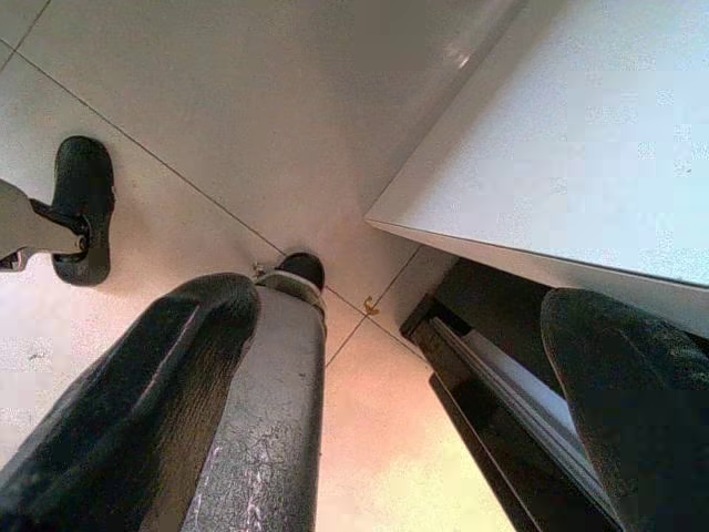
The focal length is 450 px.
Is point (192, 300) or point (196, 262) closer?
point (192, 300)

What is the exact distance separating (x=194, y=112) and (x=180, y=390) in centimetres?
57.1

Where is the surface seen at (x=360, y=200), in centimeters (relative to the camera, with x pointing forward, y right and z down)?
(61.0, 0.8, -8.2)

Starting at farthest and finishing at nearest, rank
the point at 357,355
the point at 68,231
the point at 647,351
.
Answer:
the point at 357,355, the point at 68,231, the point at 647,351

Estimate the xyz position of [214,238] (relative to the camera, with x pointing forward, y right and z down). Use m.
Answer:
(0.599, -0.187, -0.029)

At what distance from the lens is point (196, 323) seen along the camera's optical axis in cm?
6.9

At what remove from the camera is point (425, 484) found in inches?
27.96

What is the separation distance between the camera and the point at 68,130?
547 millimetres

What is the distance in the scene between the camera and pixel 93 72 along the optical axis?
54.1 centimetres

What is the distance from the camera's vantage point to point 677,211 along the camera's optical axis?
12.1cm

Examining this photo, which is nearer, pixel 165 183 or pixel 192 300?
pixel 192 300

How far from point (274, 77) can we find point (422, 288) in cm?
35.2

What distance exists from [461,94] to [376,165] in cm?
13.9

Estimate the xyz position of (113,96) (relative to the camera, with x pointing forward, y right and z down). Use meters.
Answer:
(0.549, -0.297, -0.201)

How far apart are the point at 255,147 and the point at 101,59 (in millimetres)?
206

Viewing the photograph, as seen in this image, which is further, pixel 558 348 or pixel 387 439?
pixel 387 439

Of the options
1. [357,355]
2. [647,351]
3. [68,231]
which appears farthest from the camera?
[357,355]

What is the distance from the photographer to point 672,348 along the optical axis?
0.228 feet

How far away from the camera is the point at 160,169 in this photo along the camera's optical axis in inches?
22.53

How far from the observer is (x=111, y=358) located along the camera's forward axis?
6.4 cm

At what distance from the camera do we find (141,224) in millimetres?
583

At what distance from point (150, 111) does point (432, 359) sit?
1.541 ft

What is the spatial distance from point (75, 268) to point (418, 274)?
0.441 metres
